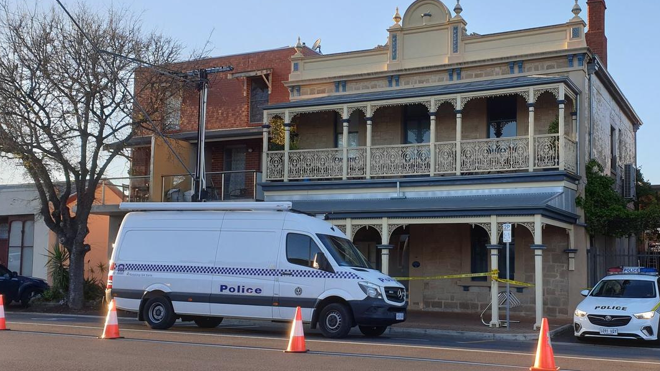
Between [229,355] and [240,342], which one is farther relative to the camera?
[240,342]

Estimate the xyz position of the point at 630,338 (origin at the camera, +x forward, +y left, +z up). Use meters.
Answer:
(14.69, -5.86, -2.98)

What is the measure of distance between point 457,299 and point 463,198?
3252mm

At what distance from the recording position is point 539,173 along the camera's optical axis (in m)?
19.8

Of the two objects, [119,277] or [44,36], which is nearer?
[119,277]

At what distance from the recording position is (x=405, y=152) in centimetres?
2200

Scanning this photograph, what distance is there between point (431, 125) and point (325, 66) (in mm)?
5327

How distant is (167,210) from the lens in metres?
16.8

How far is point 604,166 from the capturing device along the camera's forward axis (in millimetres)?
23781

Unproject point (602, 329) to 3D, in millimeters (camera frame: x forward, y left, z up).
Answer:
(14909, -5387, -2837)

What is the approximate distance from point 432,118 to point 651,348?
9048 millimetres

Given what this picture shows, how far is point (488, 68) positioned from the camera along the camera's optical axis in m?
22.2

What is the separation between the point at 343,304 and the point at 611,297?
5818 mm

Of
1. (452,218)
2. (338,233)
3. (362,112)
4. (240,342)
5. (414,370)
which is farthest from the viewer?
(362,112)

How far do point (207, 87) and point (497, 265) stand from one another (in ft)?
31.7

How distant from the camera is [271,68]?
2740 centimetres

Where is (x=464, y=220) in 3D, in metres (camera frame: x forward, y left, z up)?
(18.87, -3.34, -0.86)

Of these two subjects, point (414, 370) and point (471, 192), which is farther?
point (471, 192)

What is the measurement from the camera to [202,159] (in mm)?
20742

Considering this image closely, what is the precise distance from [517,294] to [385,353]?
10.0 meters

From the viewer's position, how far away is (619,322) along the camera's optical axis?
14801 millimetres

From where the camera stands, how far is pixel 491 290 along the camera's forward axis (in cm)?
1816

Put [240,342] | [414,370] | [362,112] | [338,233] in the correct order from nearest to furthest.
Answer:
[414,370] → [240,342] → [338,233] → [362,112]
